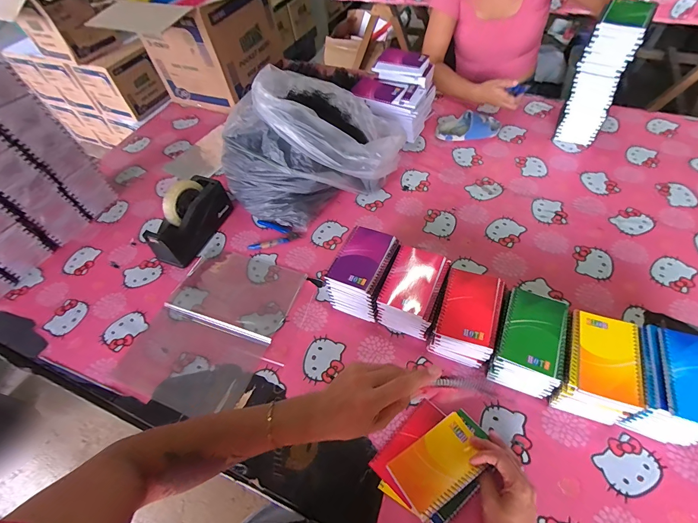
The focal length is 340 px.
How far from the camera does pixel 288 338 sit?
656mm

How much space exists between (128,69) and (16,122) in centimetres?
184.2

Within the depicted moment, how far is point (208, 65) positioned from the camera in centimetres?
107.1

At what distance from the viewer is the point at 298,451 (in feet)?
1.775

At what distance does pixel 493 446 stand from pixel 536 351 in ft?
0.493

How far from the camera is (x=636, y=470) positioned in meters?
0.472

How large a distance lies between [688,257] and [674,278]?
0.229 ft

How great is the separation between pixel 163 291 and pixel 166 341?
0.414 ft

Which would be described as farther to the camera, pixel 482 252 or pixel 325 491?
pixel 482 252

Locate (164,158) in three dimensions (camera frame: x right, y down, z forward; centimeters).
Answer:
(-56.5, -31.6, 109.0)

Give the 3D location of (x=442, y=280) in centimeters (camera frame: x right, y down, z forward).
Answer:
(16.5, 3.4, 58.9)

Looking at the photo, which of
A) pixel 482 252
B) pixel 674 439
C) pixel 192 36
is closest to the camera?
pixel 674 439

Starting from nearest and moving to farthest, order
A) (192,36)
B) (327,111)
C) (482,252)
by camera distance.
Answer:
(482,252) < (327,111) < (192,36)

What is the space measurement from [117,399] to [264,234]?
430mm

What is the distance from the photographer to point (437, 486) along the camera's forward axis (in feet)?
1.503

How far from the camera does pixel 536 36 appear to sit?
1.113 meters

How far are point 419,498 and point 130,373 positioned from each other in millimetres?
557

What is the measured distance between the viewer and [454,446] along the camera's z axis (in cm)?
48.6

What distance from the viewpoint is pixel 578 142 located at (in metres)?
0.904

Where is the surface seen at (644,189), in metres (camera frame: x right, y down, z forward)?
(0.710, -0.171, 0.797)

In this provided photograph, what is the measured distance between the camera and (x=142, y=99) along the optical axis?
2.287 meters

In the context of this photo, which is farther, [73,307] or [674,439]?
[73,307]

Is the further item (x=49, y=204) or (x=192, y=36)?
(x=192, y=36)
